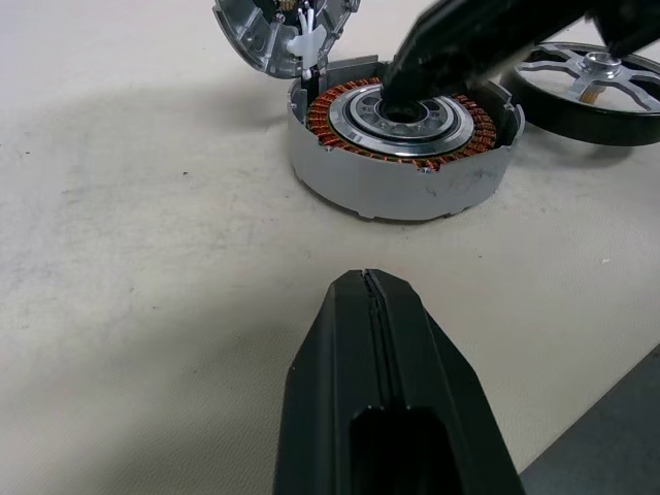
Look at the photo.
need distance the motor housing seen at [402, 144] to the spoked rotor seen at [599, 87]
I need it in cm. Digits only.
11.2
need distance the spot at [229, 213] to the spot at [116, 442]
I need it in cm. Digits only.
8.7
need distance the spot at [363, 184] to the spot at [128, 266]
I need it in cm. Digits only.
8.6
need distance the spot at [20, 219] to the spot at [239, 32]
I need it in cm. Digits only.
11.0
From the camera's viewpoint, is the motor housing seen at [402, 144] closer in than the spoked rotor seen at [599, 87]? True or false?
True.
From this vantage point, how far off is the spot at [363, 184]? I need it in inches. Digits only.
5.7
